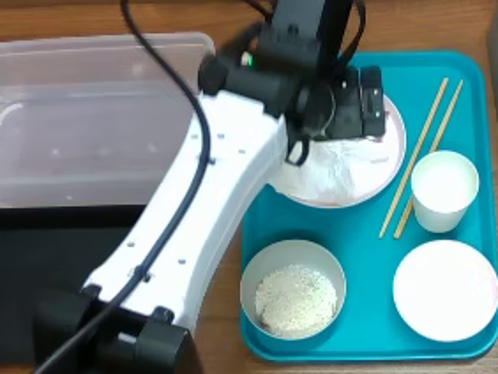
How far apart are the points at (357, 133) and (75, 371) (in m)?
0.370
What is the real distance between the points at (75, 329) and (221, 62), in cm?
22.1
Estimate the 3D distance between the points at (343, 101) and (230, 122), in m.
0.223
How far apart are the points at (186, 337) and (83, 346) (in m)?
0.100
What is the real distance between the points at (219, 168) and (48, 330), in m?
0.147
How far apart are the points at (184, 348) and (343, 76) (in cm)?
37.0
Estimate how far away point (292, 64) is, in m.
0.572
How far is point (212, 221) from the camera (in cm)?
50.9
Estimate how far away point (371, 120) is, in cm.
76.6
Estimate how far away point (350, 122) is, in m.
0.748
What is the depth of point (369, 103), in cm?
76.4
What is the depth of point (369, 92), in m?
0.762
